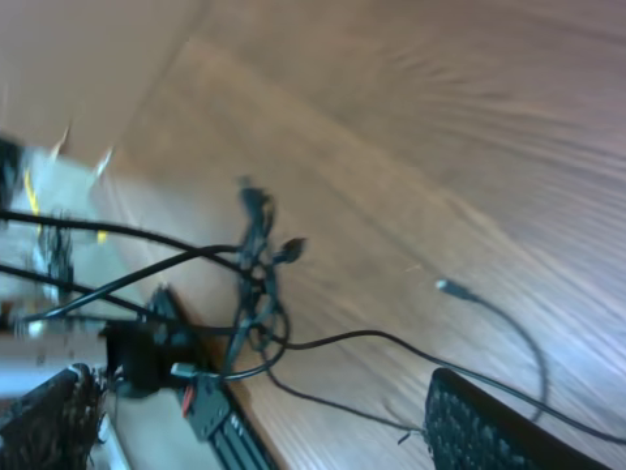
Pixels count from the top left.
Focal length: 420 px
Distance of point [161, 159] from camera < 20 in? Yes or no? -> no
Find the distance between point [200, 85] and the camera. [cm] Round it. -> That's 80 cm.
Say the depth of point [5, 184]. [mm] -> 3313 mm from the camera.
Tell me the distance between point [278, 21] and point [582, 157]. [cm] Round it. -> It's about 52 cm.
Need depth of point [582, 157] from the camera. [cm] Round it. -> Estimated at 43 cm.
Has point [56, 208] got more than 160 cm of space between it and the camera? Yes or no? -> yes
